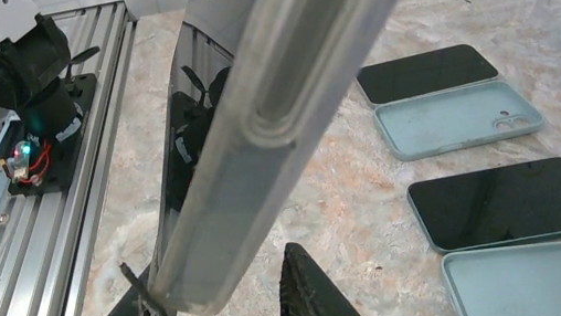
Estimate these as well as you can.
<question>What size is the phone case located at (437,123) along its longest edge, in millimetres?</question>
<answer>155</answer>
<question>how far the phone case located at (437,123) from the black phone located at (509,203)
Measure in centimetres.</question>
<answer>11.0</answer>
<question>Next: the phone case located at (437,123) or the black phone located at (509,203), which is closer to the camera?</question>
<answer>black phone</answer>
